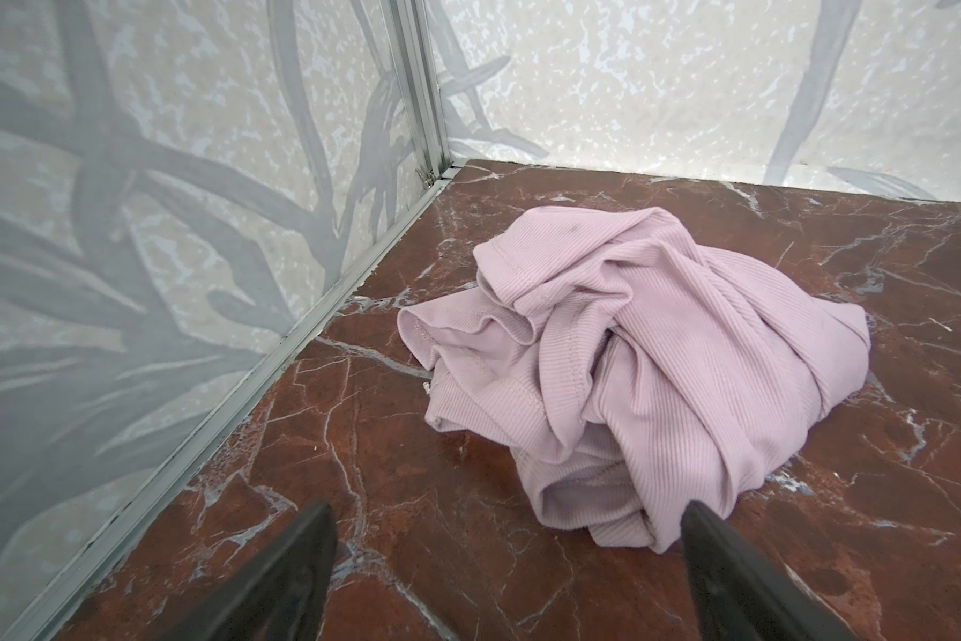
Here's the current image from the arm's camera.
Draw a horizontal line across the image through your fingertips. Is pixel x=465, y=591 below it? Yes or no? yes
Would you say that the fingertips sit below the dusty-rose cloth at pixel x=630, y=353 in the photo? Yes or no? yes
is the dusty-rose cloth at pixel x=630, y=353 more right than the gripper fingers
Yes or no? yes
